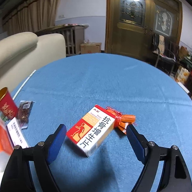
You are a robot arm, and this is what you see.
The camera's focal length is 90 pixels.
<question>Compare the depth of the dark snack packet at (24,113) and the surface at (75,32). Which is farther?</question>
<answer>Looks like the surface at (75,32).</answer>
<question>From the camera, how far is the surface at (84,30), in m?</question>
<answer>Around 1.858m.</answer>
<question>Please identify which of the crumpled orange wrapper at (123,119) and the blue tablecloth at (110,82) is nearest the camera.</question>
<answer>The crumpled orange wrapper sits closer.</answer>
<question>Please tell me the depth of the surface at (131,33) as seen from the camera. [m]</question>
<answer>1.822m, roughly.</answer>
<question>is the surface at (124,166) closer than 0.23m to the camera</question>
<answer>yes</answer>
<question>How far from the camera would you say the surface at (108,171) is, in m?</question>
<answer>It's roughly 0.119m from the lens.</answer>
<question>For the log: distance between the dark snack packet at (24,113) and the crumpled orange wrapper at (123,119), in m?</question>
<answer>I get 0.256m.</answer>
